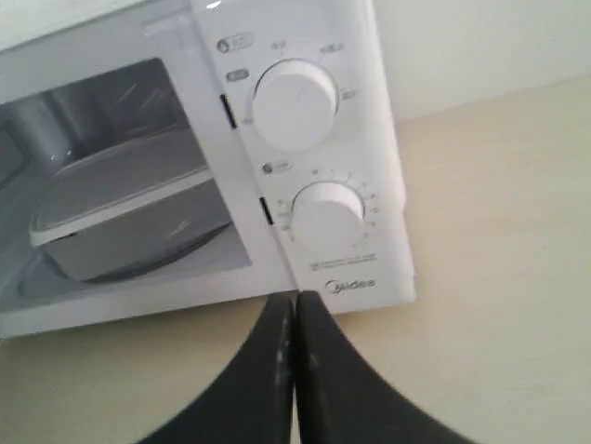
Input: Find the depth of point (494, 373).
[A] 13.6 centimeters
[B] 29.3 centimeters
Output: B
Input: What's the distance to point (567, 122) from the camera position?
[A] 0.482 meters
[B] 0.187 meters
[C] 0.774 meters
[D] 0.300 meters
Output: A
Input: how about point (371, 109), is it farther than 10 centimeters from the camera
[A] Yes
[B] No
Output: A
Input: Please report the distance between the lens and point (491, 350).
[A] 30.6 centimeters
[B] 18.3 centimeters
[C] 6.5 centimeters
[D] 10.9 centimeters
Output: A
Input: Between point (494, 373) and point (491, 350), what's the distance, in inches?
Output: 0.7 inches
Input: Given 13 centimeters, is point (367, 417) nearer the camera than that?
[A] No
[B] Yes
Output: B
